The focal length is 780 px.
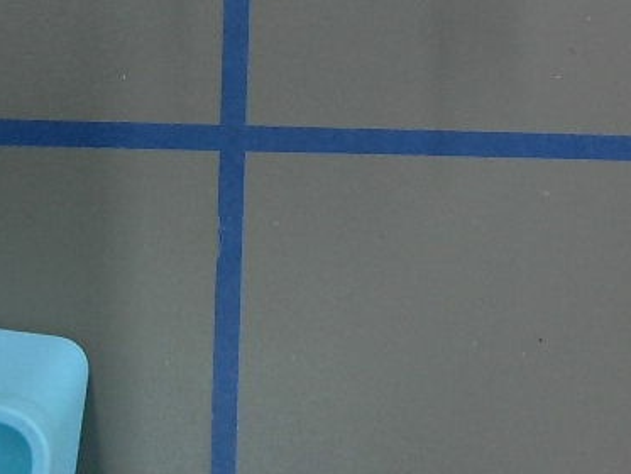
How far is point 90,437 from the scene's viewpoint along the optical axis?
31.1 centimetres

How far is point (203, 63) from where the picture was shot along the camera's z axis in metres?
0.296

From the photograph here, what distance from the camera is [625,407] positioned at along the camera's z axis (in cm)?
33.0

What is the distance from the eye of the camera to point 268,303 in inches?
12.23

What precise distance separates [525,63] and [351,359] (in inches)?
5.37

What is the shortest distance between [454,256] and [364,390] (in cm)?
6.4

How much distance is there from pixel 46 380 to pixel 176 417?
78 mm

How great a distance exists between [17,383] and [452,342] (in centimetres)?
16.7

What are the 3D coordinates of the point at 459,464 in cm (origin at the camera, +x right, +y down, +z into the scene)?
(5.8, 9.2, 32.6)

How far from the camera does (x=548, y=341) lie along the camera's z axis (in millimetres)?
323

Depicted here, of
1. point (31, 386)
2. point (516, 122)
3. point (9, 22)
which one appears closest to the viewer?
point (31, 386)

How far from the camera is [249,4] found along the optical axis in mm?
294

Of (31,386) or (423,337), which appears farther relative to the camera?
(423,337)

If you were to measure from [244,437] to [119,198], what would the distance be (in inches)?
4.20

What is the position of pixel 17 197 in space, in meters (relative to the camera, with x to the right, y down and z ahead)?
(-0.114, -0.015, 0.296)

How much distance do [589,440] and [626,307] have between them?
0.057 m

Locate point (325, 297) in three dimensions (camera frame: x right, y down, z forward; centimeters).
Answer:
(0.4, 2.4, 31.2)

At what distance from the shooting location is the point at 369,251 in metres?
0.311

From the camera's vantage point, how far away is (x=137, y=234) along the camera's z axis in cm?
30.2

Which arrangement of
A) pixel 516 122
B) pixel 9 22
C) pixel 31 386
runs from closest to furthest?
pixel 31 386, pixel 9 22, pixel 516 122

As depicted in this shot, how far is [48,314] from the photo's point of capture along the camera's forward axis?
0.303 m

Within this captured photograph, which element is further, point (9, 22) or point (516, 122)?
point (516, 122)

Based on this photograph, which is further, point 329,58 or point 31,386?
point 329,58
